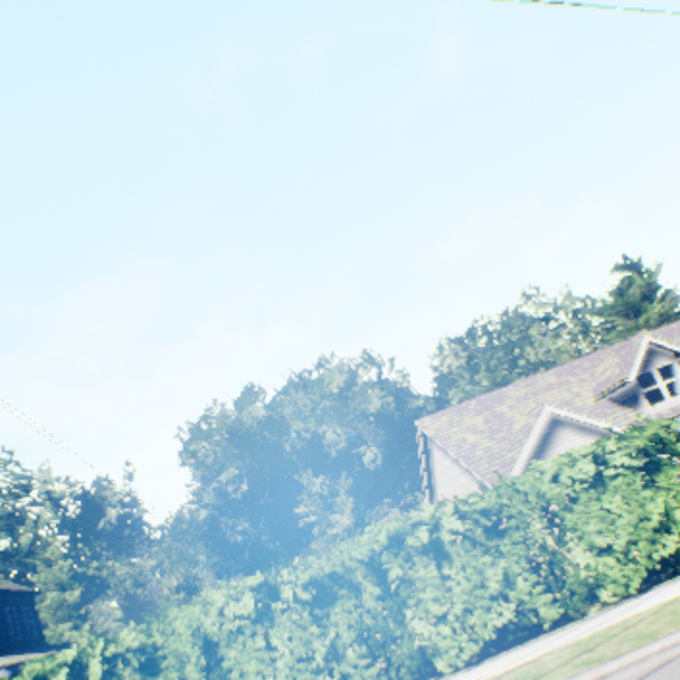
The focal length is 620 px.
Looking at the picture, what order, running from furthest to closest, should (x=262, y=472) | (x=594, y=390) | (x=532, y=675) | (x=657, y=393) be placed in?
1. (x=262, y=472)
2. (x=657, y=393)
3. (x=594, y=390)
4. (x=532, y=675)

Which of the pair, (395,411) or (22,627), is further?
(395,411)

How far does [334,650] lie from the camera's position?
36.1 feet

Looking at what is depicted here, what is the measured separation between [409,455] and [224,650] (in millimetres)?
67947

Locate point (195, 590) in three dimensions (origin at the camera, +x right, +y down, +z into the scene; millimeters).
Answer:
(-12238, 21302, 48282)

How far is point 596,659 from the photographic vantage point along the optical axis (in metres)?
8.69

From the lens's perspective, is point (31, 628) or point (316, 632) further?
point (31, 628)

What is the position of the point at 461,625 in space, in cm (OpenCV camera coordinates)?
(244, 580, 1178)

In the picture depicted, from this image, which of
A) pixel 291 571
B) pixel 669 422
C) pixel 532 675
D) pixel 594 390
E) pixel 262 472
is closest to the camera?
pixel 532 675

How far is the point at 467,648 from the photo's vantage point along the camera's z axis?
11.1 meters

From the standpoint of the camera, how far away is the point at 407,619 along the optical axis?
1159cm

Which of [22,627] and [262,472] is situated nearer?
[22,627]

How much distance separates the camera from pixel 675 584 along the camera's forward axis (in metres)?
11.7

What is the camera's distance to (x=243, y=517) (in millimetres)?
61105

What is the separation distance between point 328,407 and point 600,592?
194 feet

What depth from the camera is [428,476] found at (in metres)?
30.7

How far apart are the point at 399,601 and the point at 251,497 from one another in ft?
152

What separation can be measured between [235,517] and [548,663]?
5138 centimetres

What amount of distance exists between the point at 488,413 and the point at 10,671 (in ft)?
70.9

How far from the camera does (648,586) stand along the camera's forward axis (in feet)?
42.3

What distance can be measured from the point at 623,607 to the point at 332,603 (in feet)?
18.1

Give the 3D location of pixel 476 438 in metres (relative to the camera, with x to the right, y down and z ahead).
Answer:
(5.70, 4.40, 26.23)

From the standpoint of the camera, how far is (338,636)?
37.0ft
